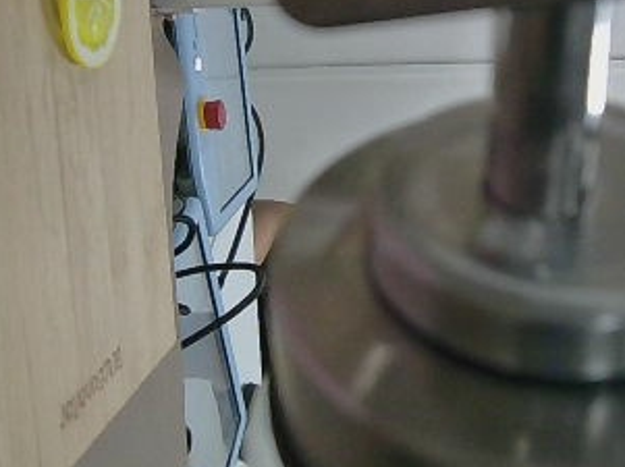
Compute the depth of the spot at (9,401) in camera coordinates.
(A) 60.6 centimetres
(B) 104.3 centimetres
(C) 35.2 centimetres
(C) 35.2 centimetres
Depth check: which is nearer the camera, the spot at (38,320) or the spot at (148,372)?
(A) the spot at (38,320)
(B) the spot at (148,372)
(A) the spot at (38,320)
Which is closer to where the photo was taken from, the spot at (140,432) or the spot at (619,169)?
(A) the spot at (619,169)
(B) the spot at (140,432)
(A) the spot at (619,169)
Verify: the spot at (25,165) has smaller depth from the camera than the spot at (445,345).
(A) Yes
(B) No
(B) No
Find the real distance, not the image one, between the spot at (619,169) and the spot at (148,372).
(A) 9.3 centimetres
(B) 72.3 centimetres
(C) 18.4 centimetres
(D) 36.5 centimetres
(D) 36.5 centimetres
